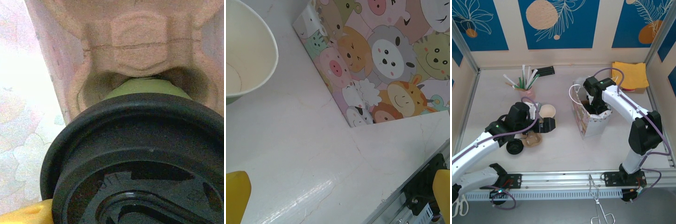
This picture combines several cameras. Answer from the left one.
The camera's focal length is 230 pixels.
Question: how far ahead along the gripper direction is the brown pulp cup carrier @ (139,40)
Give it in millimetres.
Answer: about 76 millimetres

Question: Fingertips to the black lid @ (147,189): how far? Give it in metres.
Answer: about 0.027 metres

